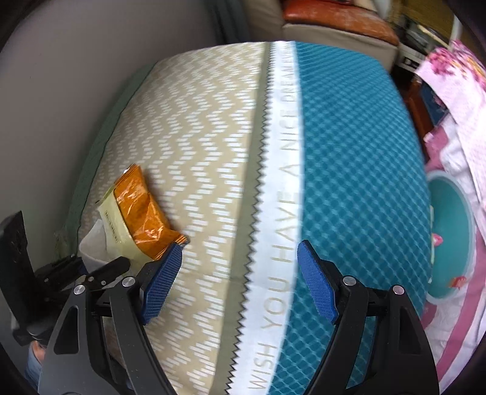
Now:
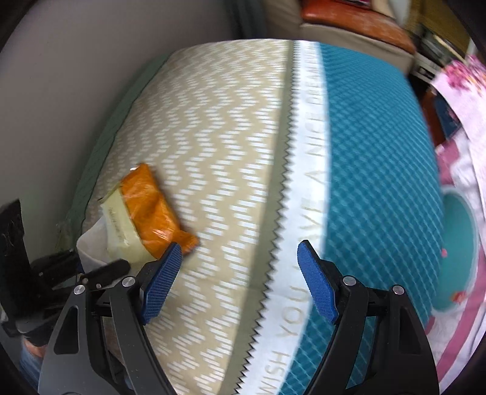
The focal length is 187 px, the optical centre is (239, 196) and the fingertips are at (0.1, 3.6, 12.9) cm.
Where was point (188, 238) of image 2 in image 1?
[177, 236]
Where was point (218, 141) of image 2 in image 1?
[197, 144]
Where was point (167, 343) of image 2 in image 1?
[159, 339]
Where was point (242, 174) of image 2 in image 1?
[220, 173]
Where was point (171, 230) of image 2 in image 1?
[160, 230]
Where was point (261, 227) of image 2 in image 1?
[239, 221]
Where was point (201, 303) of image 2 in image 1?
[187, 297]
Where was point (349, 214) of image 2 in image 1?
[325, 204]
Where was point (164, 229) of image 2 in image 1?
[155, 229]
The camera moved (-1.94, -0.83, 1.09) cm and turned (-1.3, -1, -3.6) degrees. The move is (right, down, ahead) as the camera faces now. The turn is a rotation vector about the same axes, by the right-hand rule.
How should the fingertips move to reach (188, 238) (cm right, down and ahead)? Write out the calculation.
Same point in image 1: (177, 236)
Lens distortion: too large to triangulate
Estimated depth ≈ 17.7 cm
Right of the camera ≈ -5.1 cm
Down from the camera ≈ 4.2 cm
Offset = (right, down, depth) − fingertips = (-5.1, 4.2, 17.7) − (0.1, 3.6, 12.9) = (-5.2, 0.6, 4.8) cm
Is that point where the fingertips would close? no
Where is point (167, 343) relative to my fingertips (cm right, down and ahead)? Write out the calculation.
Same point in image 1: (159, 339)
Lens distortion: too large to triangulate
Estimated depth ≈ 15.2 cm
Right of the camera ≈ -8.3 cm
Down from the camera ≈ 16.7 cm
Offset = (right, down, depth) − fingertips = (-8.3, 16.7, 15.2) − (0.1, 3.6, 12.9) = (-8.4, 13.1, 2.3) cm
Is that point where the fingertips would close? no
